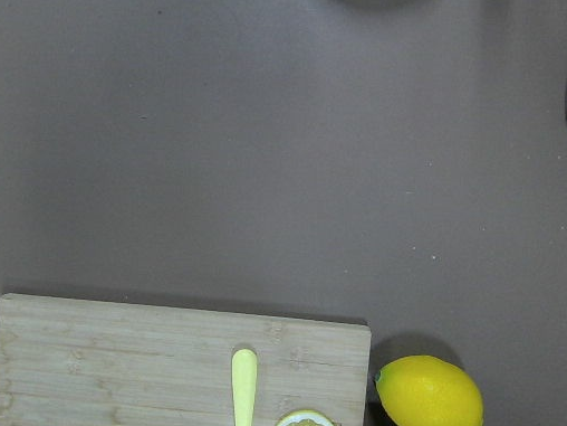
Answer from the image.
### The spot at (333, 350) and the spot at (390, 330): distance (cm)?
5.8

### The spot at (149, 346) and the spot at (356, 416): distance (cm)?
19.3

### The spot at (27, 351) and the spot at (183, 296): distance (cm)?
14.5

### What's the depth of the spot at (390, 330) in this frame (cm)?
47.7

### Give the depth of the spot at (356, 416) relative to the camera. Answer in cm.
46.2

